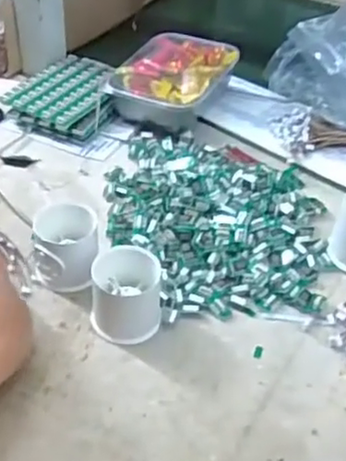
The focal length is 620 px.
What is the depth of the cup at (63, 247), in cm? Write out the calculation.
Edges: (65, 202), (65, 292)
Physical size ≈ 7.3 cm
Apparent size = 292 - 202 = 90 px
Distance = focal length * physical size / apparent size = 620 * 7.3 / 90 = 50.3 cm
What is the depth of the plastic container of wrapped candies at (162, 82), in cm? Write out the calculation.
Edges: (205, 39), (133, 122)
Physical size ≈ 12.3 cm
Apparent size = sqrt((205 - 133)^2 + (122 - 39)^2) = 110 px
Distance = focal length * physical size / apparent size = 620 * 12.3 / 110 = 69.3 cm
